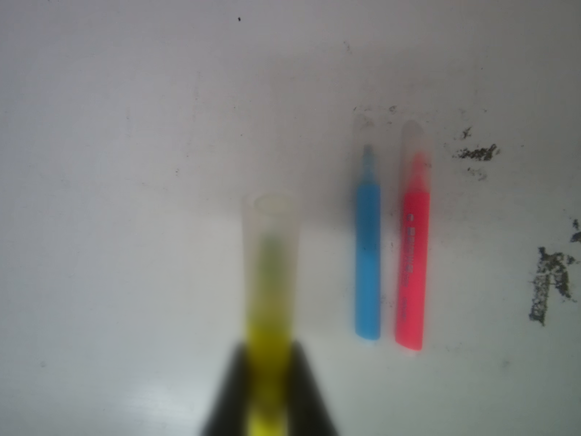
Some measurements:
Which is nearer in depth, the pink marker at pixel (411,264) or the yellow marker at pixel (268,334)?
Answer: yellow marker
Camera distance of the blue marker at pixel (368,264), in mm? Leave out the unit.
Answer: 162
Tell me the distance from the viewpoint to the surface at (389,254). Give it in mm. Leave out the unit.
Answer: 175
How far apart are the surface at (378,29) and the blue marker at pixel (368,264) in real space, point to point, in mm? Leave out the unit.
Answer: 157
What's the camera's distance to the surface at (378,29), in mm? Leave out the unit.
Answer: 181
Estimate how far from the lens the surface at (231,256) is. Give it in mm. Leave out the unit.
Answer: 173
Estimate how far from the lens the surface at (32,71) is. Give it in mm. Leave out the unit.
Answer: 175
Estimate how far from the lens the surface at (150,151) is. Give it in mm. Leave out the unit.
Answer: 175
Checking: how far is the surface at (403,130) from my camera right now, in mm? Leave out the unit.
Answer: 178
